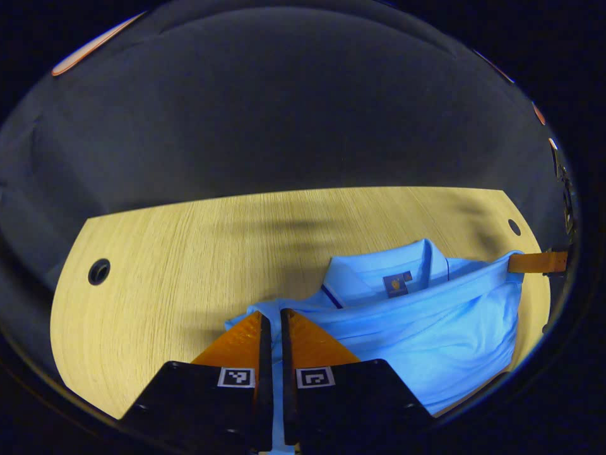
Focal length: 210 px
depth reading for the spot at pixel <411, 111> = 19.5 centimeters
depth reading for the small label at <397, 284> = 21.3 centimeters
depth reading for the spot at pixel <437, 156> = 27.4 centimeters
depth reading for the spot at pixel <132, 193> = 24.0 centimeters
depth reading for the spot at pixel <373, 282> = 21.5 centimeters
depth reading for the spot at pixel <131, 256> = 21.3 centimeters
